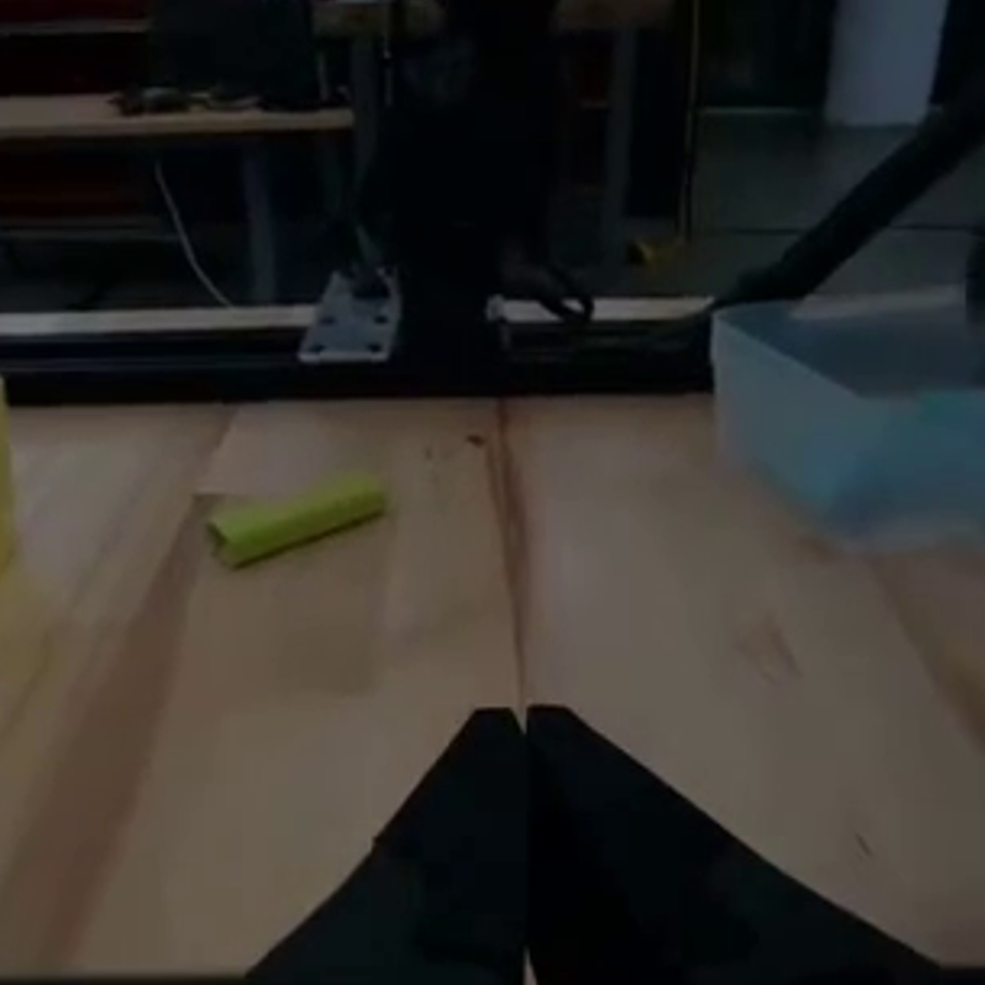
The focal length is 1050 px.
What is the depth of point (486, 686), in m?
0.340
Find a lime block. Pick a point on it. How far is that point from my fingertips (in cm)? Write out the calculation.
Where the fingertips would meet: at (527, 758), depth ≈ 11.0 cm
Lime block: at (295, 515), depth ≈ 42.2 cm
Ahead = object depth - fingertip depth = 42.2 - 11.0 = 31.2 cm
Right of the fingertips ≈ -6.4 cm
Down from the fingertips ≈ -4.3 cm
Straight-line distance = √(ahead² + right² + down²) = √(31.2² + (-6.4)² + (-4.3)²) = 32.1 cm
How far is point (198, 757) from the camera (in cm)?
31.4
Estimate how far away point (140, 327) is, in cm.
63.9
